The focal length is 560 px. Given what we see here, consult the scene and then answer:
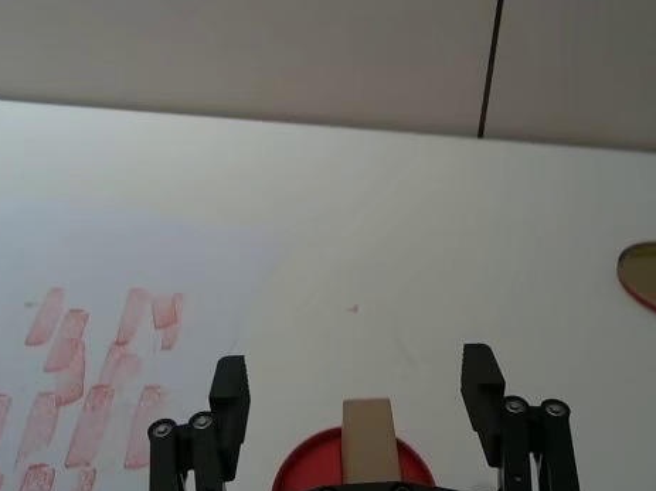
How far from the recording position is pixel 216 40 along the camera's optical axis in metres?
0.458

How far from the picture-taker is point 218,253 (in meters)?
0.349

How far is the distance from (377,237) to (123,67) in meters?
0.291

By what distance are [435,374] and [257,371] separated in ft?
0.290

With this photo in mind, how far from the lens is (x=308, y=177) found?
1.369 ft

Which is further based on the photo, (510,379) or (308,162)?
(308,162)

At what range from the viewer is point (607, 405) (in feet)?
0.861

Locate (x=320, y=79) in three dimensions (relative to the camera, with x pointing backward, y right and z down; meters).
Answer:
(-0.463, -0.006, -0.139)

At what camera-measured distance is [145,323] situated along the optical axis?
303mm

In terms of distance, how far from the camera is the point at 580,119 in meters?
0.444

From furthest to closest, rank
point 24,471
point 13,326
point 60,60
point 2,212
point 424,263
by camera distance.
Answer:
1. point 60,60
2. point 2,212
3. point 424,263
4. point 13,326
5. point 24,471

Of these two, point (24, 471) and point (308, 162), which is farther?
point (308, 162)

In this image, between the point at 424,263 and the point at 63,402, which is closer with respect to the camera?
the point at 63,402

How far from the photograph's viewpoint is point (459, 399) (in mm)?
266

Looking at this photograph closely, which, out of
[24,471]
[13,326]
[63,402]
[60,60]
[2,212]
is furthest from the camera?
[60,60]

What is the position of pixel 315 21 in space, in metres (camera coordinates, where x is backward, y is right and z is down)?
(-0.433, -0.010, -0.177)

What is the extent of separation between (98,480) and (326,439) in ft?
0.314

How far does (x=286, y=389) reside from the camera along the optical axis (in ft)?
0.888

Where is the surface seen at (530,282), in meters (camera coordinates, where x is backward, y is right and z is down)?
(-0.329, 0.120, 0.022)

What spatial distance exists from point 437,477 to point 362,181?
0.752 feet

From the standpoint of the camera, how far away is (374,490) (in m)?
0.116

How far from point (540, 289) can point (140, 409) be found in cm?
22.5

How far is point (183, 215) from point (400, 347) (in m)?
0.177
